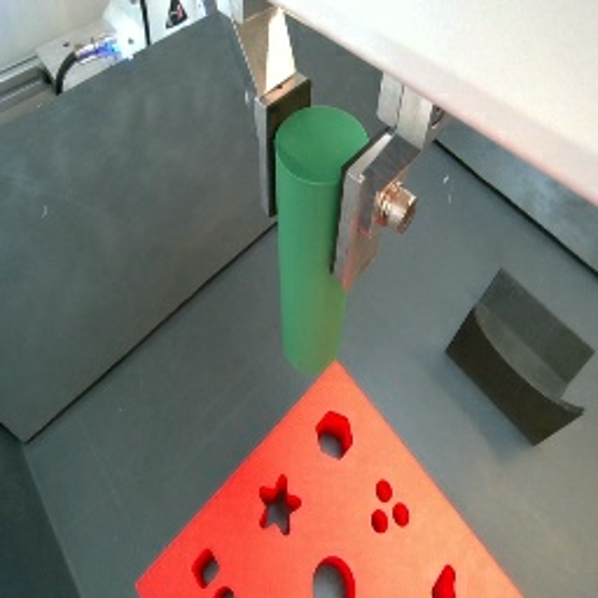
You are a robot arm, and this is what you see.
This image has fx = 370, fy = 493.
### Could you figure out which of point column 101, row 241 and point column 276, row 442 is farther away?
point column 101, row 241

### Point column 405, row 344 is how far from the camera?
approx. 44.3 centimeters

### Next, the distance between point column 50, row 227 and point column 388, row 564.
approx. 39.7 centimeters

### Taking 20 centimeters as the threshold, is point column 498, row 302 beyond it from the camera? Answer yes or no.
yes

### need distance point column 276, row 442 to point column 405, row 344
approx. 19.2 centimeters

